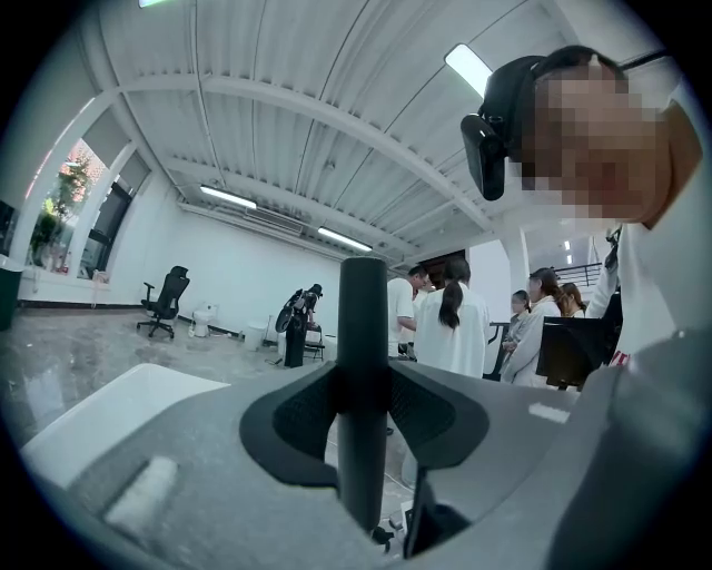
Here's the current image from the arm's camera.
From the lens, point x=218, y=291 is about 3.03 metres away.
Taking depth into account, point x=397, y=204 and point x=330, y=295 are 2.67 metres apart.
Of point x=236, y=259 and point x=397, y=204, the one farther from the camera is point x=236, y=259.
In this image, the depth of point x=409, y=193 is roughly 2.14 metres.
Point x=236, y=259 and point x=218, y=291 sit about 0.79 metres from each other.
